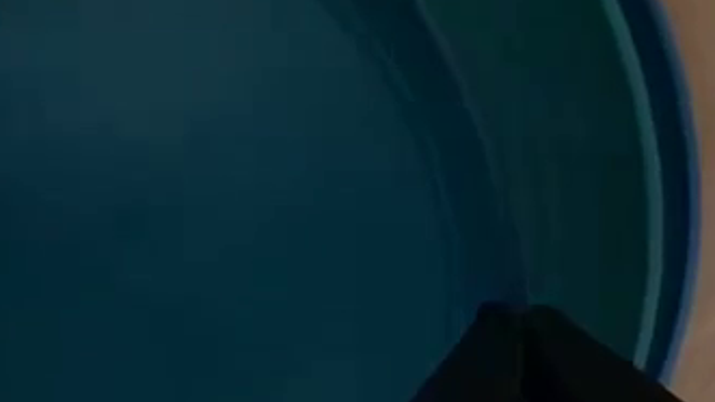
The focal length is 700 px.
The point at (376, 279) sits 6.8 inches from the camera.
The point at (454, 307) sits 6.6 inches from the camera.
The point at (528, 357) sits 3.3 inches from the camera.
The point at (195, 117) sits 7.0 inches from the camera.
